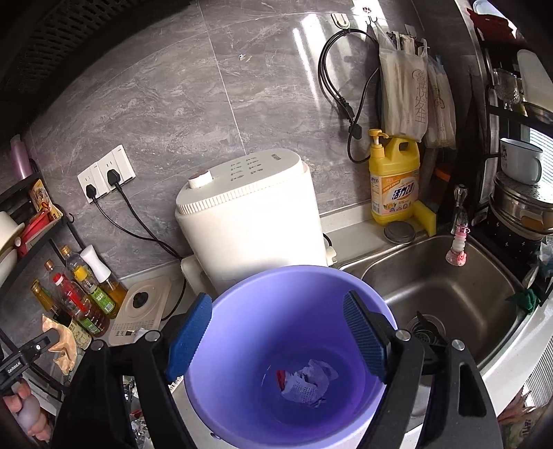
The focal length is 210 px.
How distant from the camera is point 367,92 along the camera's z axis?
0.38 meters

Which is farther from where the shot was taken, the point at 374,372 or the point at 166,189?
the point at 166,189

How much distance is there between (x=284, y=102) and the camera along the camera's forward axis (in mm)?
382

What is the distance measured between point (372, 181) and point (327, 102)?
212 mm

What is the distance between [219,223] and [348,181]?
377mm

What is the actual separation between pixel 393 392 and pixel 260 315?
223mm

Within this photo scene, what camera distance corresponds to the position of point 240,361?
0.24 m

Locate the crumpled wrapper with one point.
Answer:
(307, 379)

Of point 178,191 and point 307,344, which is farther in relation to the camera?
point 178,191

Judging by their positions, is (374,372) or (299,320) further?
(299,320)

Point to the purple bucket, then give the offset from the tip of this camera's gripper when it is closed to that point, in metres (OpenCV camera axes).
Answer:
(242, 411), offset (-0.040, 0.161, 0.049)

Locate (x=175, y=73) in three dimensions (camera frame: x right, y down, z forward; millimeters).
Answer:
(-209, -339, 305)

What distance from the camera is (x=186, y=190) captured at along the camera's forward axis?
0.30 m

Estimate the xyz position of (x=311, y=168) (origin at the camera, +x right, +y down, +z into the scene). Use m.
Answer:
(0.081, -0.159, 0.471)

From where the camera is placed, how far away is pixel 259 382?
0.26m

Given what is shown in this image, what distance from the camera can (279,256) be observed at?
0.935 feet

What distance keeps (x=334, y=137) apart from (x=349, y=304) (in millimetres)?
435

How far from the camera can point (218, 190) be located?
247mm

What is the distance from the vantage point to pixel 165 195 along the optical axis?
0.44 m

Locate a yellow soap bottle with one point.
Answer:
(394,179)
